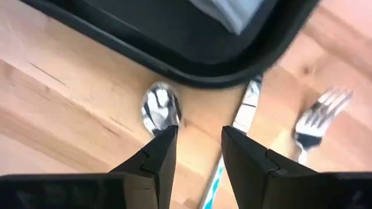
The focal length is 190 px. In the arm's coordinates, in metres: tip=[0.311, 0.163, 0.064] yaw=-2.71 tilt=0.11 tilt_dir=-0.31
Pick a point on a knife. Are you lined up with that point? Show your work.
Knife: at (250, 99)
Spot straight below the gripper: (202, 101)
Error right in the image ~ 0.045 m
Error up in the image ~ 0.004 m
Image right, in the arm's axes = (cos(yaw), sin(yaw)) = (cos(-2.71), sin(-2.71)) = (-0.908, -0.418)
Image up, in the arm's axes = (-sin(yaw), cos(yaw)) = (0.418, -0.908)
Move = error right * image right + error up * image up = 0.045 * (-0.908, -0.418) + 0.004 * (0.418, -0.908) = (-0.039, -0.022) m
Target = tip + move = (0.311, 0.163) + (-0.039, -0.022) = (0.272, 0.141) m
Length of the move = sqrt((-0.039)**2 + (-0.022)**2) = 0.045 m
Lined up (within 0.02 m)? 0.045 >= 0.02, so no
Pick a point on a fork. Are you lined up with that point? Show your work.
Fork: at (322, 113)
Spot straight below the gripper: (202, 101)
Error right in the image ~ 0.115 m
Error up in the image ~ -0.010 m
Image right, in the arm's axes = (cos(yaw), sin(yaw)) = (cos(-2.71), sin(-2.71)) = (-0.908, -0.418)
Image up, in the arm's axes = (-sin(yaw), cos(yaw)) = (0.418, -0.908)
Move = error right * image right + error up * image up = 0.115 * (-0.908, -0.418) + (-0.010) * (0.418, -0.908) = (-0.109, -0.039) m
Target = tip + move = (0.311, 0.163) + (-0.109, -0.039) = (0.202, 0.124) m
Length of the move = sqrt((-0.109)**2 + (-0.039)**2) = 0.116 m
Lined up (within 0.02 m)? 0.116 >= 0.02, so no
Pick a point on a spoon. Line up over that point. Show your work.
Spoon: at (161, 110)
Spot straight below the gripper: (202, 101)
Error right in the image ~ -0.034 m
Error up in the image ~ -0.003 m
Image right, in the arm's axes = (cos(yaw), sin(yaw)) = (cos(-2.71), sin(-2.71)) = (-0.908, -0.418)
Image up, in the arm's axes = (-sin(yaw), cos(yaw)) = (0.418, -0.908)
Move = error right * image right + error up * image up = -0.034 * (-0.908, -0.418) + (-0.003) * (0.418, -0.908) = (0.030, 0.017) m
Target = tip + move = (0.311, 0.163) + (0.030, 0.017) = (0.341, 0.180) m
Length of the move = sqrt(0.030**2 + 0.017**2) = 0.034 m
Lined up already (within 0.02 m)? 0.034 >= 0.02, so no
